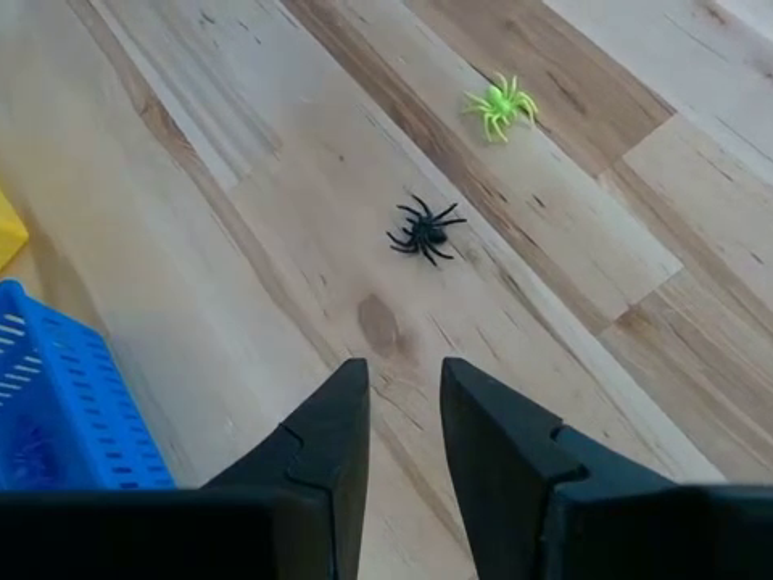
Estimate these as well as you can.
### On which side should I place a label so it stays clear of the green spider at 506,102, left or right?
left

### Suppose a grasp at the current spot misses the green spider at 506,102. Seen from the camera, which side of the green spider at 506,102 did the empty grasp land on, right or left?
left

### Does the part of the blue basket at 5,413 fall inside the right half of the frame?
no

